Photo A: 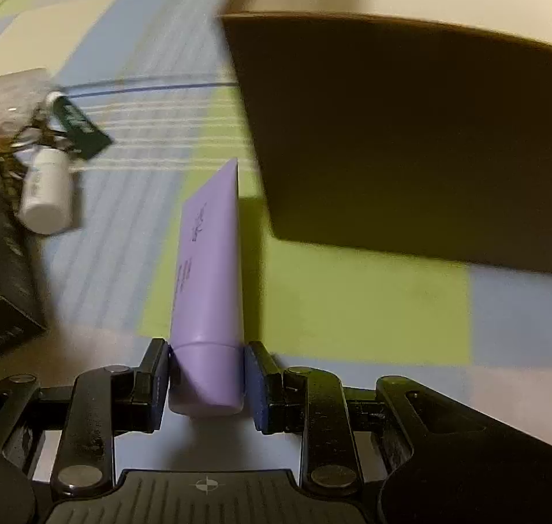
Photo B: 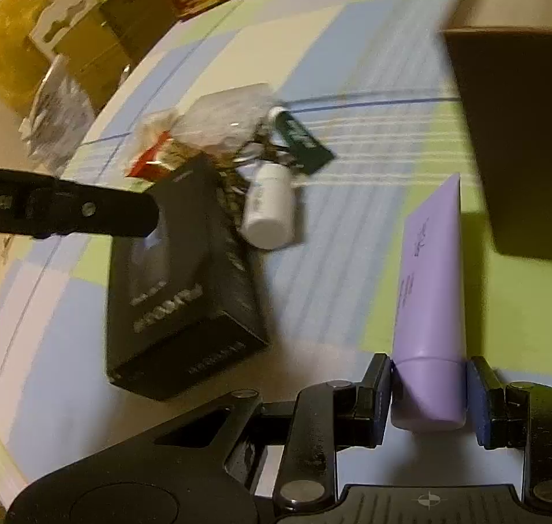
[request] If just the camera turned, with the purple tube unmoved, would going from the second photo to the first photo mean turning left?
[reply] No
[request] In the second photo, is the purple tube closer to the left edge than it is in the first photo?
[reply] No
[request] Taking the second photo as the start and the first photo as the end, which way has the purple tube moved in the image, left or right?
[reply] Left
